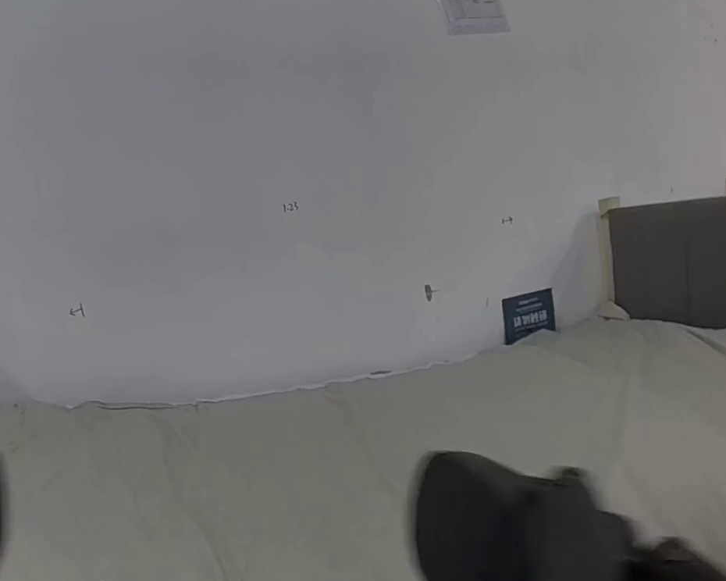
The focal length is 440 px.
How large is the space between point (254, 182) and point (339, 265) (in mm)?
317

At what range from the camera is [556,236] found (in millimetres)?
1319

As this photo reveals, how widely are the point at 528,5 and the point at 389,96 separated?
63.3 cm

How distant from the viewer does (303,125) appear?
1.140 meters

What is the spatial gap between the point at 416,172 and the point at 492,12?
0.604m

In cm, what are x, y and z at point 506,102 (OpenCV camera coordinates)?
(46.2, -53.5, 125.0)

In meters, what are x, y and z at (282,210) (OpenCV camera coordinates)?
(-0.208, -0.212, 1.152)

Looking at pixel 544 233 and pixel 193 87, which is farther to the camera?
pixel 544 233

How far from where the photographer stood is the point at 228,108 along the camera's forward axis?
1.095 m

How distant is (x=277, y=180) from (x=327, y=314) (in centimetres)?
38.4

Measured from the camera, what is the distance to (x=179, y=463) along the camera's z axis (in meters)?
0.698

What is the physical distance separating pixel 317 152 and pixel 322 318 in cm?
44.4

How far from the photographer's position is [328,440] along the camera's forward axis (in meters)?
0.788

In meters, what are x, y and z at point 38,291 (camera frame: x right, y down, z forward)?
(-0.922, 0.023, 1.042)

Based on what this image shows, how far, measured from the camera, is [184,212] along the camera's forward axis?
1.102 m

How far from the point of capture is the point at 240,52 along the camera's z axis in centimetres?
108.3

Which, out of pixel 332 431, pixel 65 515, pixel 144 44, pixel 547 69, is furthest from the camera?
pixel 547 69

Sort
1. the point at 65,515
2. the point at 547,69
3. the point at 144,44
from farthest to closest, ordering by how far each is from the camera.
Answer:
1. the point at 547,69
2. the point at 144,44
3. the point at 65,515

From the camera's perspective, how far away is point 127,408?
3.227ft

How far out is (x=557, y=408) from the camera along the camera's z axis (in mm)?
768

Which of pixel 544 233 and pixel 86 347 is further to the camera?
pixel 544 233

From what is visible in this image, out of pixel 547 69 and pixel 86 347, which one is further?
pixel 547 69

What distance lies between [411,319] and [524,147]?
0.608 meters
